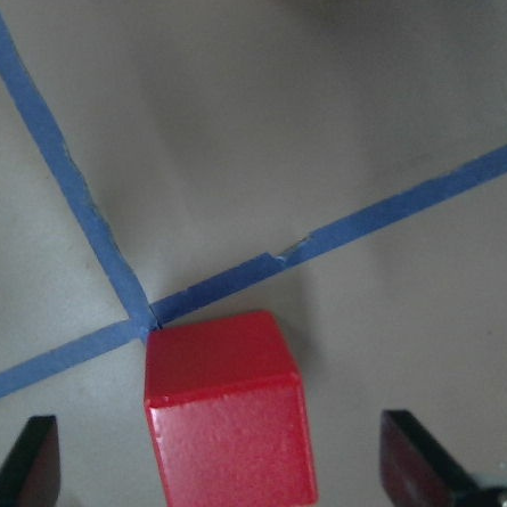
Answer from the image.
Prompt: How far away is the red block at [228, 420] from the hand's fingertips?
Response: Around 0.4 cm.

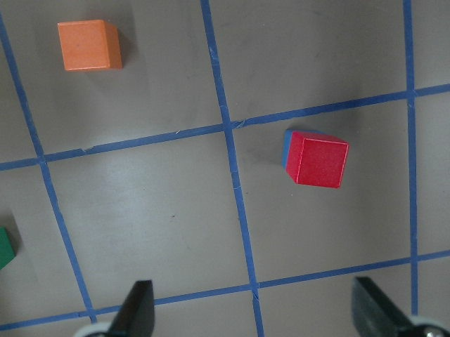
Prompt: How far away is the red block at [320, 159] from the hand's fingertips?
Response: Around 20.3 cm.

